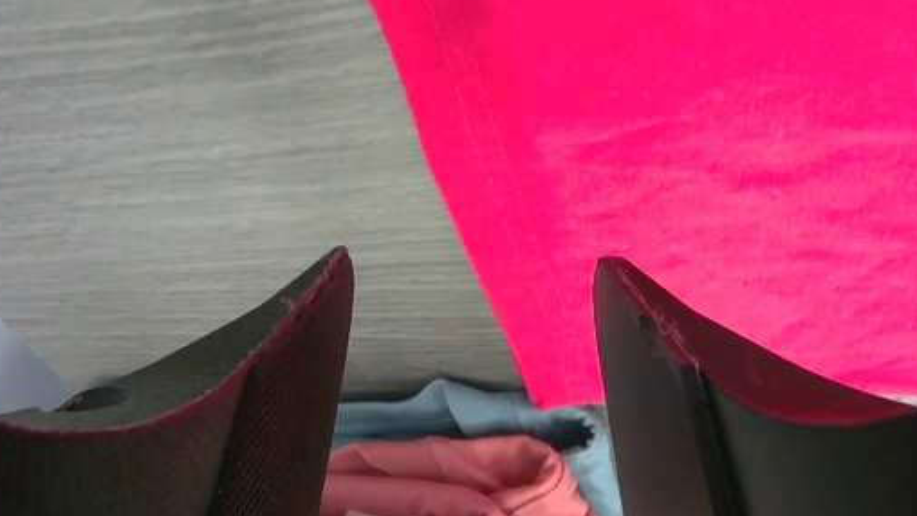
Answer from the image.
The left/right gap between the gripper fingers and the pinkish-red cloth at <499, 497> measures 5 mm to the right.
The estimated depth of the pinkish-red cloth at <499, 497> from the camera is 255 mm.
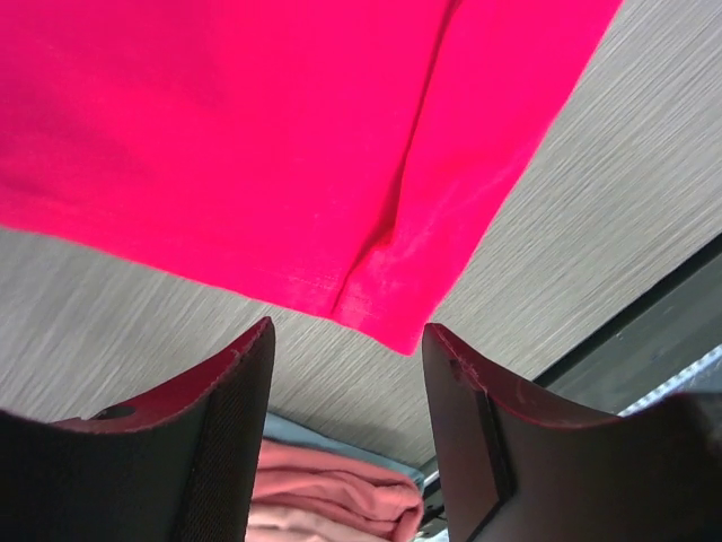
The left/right gap between the gripper fingers and the pinkish-red cloth at <272, 524> measures 53 mm to the left.
The estimated depth of the pinkish-red cloth at <272, 524> from the camera is 274 mm.
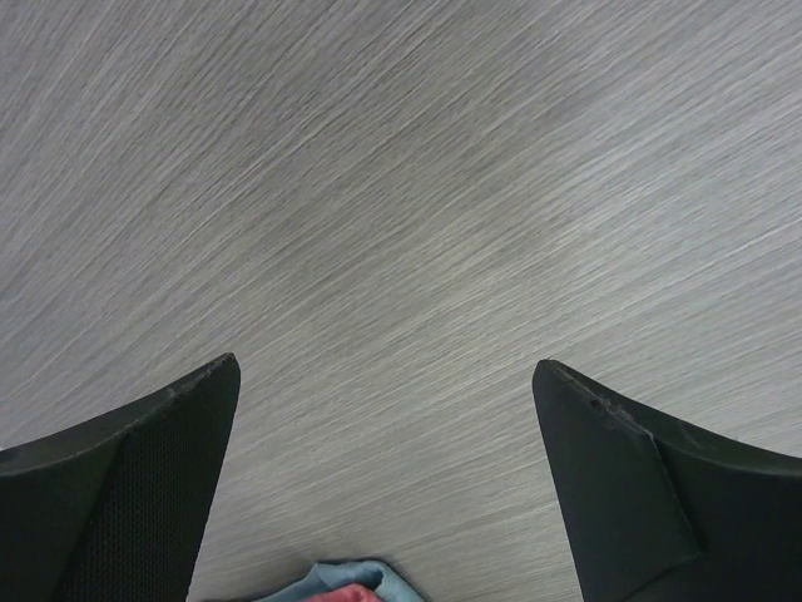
The left/right gap between the gripper fingers and the cloth at <371, 573> measures 20 mm to the left.
The estimated depth of the cloth at <371, 573> from the camera is 367 mm.
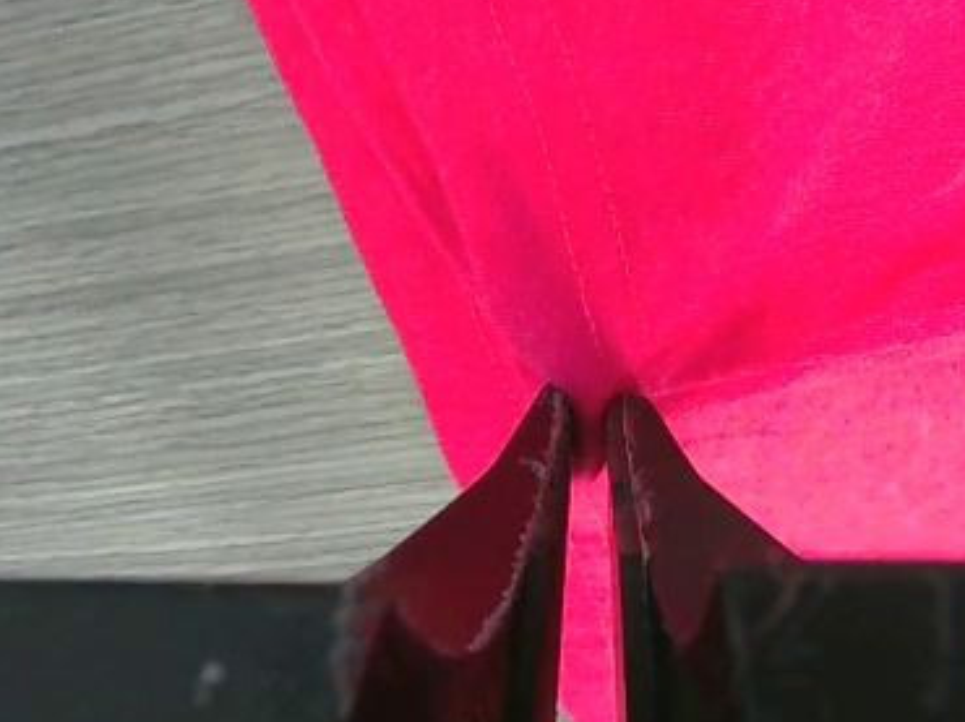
The left/right gap between the gripper fingers and the pinkish-red cloth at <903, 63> measures 38 mm to the right.
The estimated depth of the pinkish-red cloth from the camera is 124 mm.
